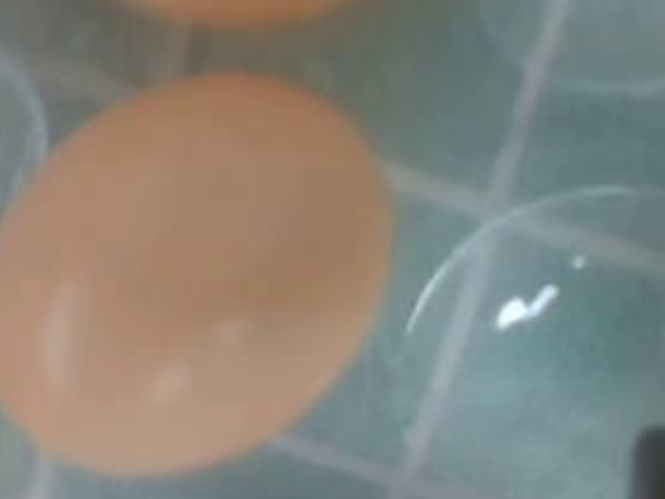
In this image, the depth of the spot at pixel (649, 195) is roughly 0.19 m.
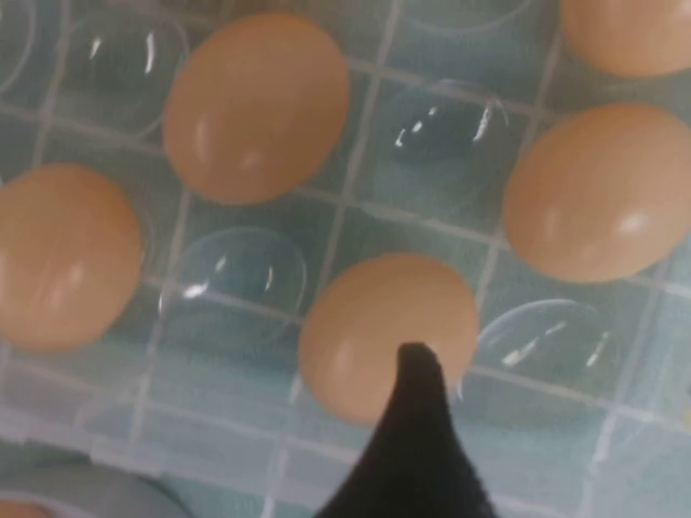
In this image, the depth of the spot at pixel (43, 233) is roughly 0.17 m.
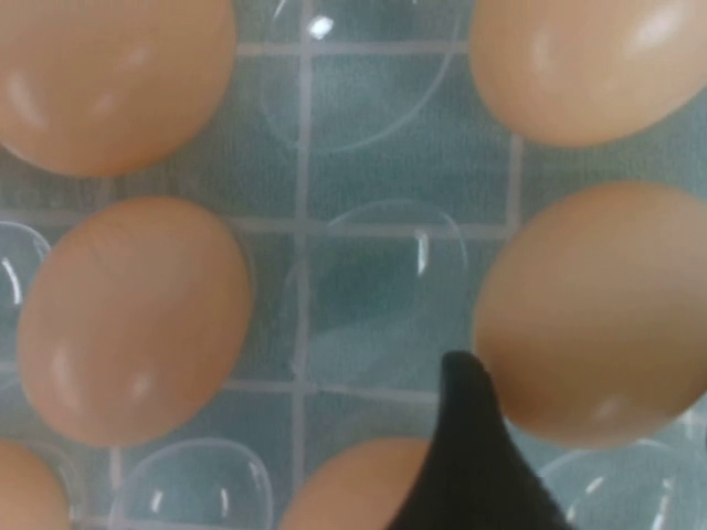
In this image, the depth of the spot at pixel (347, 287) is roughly 0.16 m.
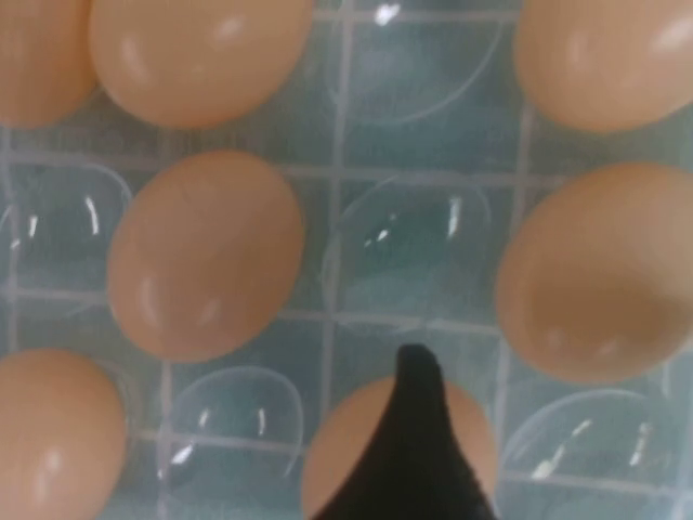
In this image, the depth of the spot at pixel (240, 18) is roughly 0.15 m.
